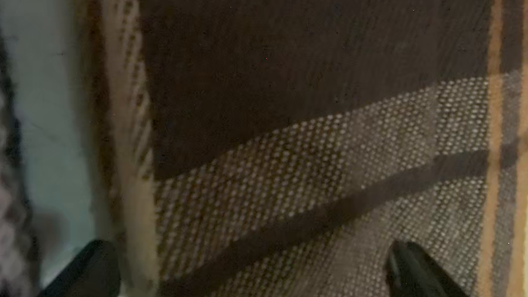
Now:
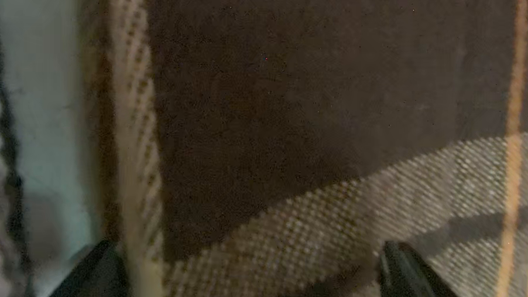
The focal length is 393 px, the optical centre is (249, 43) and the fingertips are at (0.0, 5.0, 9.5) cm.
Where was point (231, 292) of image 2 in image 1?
[221, 214]
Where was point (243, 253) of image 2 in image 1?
[232, 179]
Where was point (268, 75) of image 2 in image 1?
[250, 3]
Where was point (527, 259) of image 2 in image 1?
[512, 198]
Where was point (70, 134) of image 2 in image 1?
[64, 79]
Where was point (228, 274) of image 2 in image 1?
[217, 196]
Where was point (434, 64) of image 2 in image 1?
[412, 2]
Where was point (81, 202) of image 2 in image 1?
[78, 148]
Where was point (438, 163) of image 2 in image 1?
[421, 102]
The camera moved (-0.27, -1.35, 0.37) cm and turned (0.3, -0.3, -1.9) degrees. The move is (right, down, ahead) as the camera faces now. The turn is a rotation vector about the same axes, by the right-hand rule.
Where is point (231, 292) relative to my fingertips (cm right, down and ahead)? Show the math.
In image 1: (221, 214)
Lens distortion: small
With the camera's turn undone = (221, 214) rotated by (-0.3, 0.3, 1.9) degrees = (217, 215)
Parallax in y = 215 - 292 = -77 px
Pixels from centre = 215 - 43 = 172 px
Depth = (focal length × move down - pixels from centre × move ahead) / parallax = (393 × (-1.35) - 172 × 0.37) / (-77) = (-530.55 - 63.64) / (-77) = -594.19 / (-77) = 7.7 cm
Right of the camera ≈ -0.3 cm
Down from the camera ≈ 4.6 cm
From the fingertips = (right, down, depth) - fingertips = (-0.3, 4.6, 7.7) - (0.0, 5.0, 9.5) = (-0.3, -0.4, -1.8) cm
Between the fingers? maybe
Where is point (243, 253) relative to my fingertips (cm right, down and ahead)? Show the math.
In image 1: (232, 179)
Lens distortion: small
With the camera's turn undone = (232, 179) rotated by (-0.3, 0.3, 1.9) degrees = (229, 181)
Parallax in y = 181 - 253 = -72 px
Pixels from centre = 181 - 43 = 138 px
Depth = (focal length × move down - pixels from centre × move ahead) / parallax = (393 × (-1.35) - 138 × 0.37) / (-72) = (-530.55 - 51.06) / (-72) = -581.61 / (-72) = 8.1 cm
Right of the camera ≈ -0.1 cm
Down from the camera ≈ 4.1 cm
From the fingertips = (right, down, depth) - fingertips = (-0.1, 4.1, 8.1) - (0.0, 5.0, 9.5) = (-0.1, -0.9, -1.4) cm
Between the fingers? maybe
